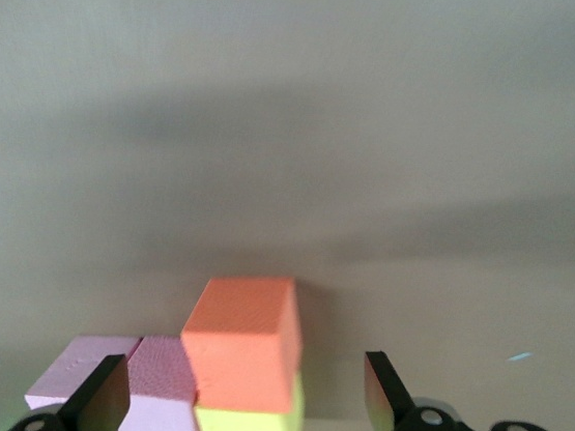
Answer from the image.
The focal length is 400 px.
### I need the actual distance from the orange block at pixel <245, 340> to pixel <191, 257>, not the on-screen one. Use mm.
~85 millimeters.

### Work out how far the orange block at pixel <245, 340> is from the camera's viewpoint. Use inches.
~8.8 inches.

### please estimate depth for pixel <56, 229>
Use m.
~0.293 meters.

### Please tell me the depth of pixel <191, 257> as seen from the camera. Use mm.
~283 millimeters.

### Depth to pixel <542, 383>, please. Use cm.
~28.2 centimeters.

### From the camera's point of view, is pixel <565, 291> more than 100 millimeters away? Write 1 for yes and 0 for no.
1

